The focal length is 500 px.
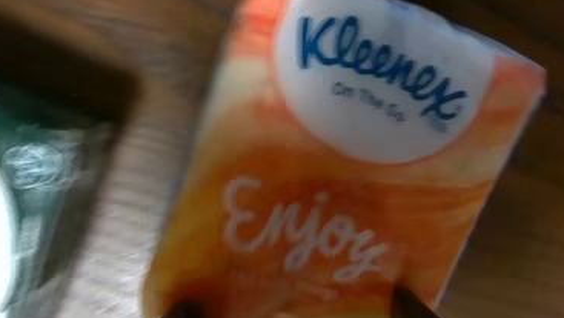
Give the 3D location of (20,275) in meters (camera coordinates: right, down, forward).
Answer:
(-0.047, 0.021, 0.090)

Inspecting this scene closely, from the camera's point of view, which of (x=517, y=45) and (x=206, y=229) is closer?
(x=206, y=229)

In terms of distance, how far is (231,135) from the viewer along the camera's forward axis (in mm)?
81

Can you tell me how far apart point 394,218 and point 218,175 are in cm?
3.0

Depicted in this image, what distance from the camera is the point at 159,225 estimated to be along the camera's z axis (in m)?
0.113

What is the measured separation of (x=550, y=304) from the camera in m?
0.118

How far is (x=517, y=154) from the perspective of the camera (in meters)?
0.113

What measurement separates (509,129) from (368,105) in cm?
2.5

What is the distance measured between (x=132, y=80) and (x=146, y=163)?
0.019 m

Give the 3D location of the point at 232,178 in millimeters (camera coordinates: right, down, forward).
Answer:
(-8, 3, 83)

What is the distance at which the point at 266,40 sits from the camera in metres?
0.078

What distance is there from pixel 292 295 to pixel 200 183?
0.025m

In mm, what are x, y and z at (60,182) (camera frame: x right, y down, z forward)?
(-40, 4, 90)

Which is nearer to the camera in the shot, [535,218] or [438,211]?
[438,211]

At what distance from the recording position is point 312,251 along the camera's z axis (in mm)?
84

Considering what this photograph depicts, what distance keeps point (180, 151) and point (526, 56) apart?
0.080 m

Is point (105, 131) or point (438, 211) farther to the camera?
point (105, 131)

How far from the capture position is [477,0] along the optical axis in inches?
4.26

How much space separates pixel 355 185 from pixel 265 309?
0.088ft

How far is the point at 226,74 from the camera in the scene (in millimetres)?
80

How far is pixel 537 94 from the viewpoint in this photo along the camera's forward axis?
84mm
